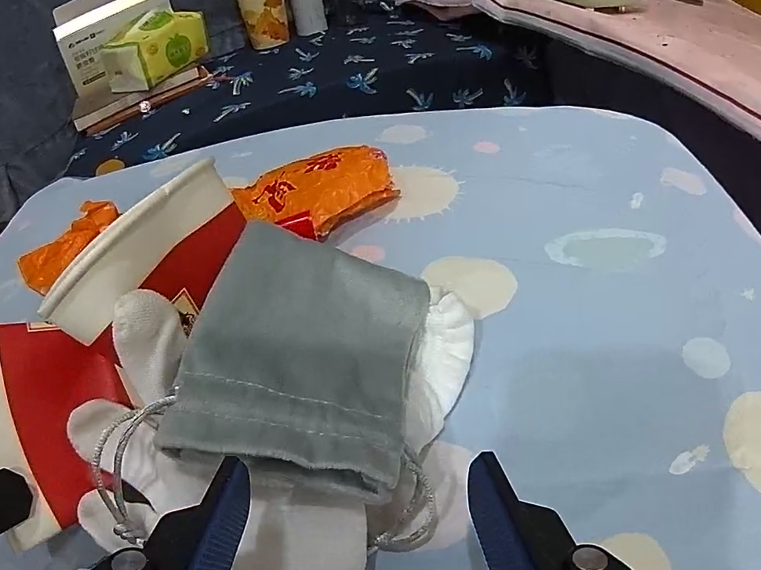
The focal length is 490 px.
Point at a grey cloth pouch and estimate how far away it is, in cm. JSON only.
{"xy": [294, 373], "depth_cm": 14.1}
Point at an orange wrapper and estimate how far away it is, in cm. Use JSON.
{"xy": [333, 186], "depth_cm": 26.0}
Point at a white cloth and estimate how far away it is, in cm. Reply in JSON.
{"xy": [303, 546], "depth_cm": 13.2}
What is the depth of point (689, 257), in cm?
21.7
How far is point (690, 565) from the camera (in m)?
0.125
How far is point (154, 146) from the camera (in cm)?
50.3
